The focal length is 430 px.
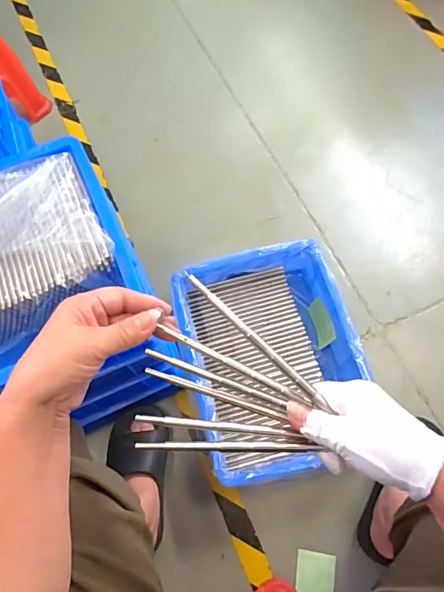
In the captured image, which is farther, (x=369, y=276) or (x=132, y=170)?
(x=132, y=170)

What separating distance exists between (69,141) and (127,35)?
0.860 meters

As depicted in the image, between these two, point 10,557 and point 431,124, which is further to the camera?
point 431,124

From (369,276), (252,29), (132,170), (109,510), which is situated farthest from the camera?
(252,29)

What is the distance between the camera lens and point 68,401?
33.7cm

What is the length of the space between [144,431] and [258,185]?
0.610 meters

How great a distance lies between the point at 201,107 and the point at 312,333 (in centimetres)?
66.3

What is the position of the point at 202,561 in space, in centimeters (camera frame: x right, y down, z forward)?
(-3.4, 46.7, 75.6)

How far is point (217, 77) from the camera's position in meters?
1.158

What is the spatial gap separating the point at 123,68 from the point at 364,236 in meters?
0.820

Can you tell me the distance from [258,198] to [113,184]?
0.362 m

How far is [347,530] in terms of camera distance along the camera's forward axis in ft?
2.512

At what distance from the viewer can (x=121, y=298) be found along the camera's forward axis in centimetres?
36.6

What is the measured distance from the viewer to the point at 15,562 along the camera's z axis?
0.293m

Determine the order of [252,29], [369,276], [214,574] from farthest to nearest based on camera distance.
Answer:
[252,29], [369,276], [214,574]

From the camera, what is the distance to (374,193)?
1009 millimetres

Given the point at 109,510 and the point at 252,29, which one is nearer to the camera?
the point at 109,510

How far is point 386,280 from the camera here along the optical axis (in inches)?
37.03

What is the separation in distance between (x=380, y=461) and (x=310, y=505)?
0.543m

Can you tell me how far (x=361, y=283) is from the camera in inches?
37.19

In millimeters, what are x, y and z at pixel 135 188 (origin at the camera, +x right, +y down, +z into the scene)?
(-215, -266, 1063)

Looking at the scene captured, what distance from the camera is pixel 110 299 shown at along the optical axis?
360 millimetres

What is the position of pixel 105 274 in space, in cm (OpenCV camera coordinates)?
(-14.7, -2.6, 53.9)
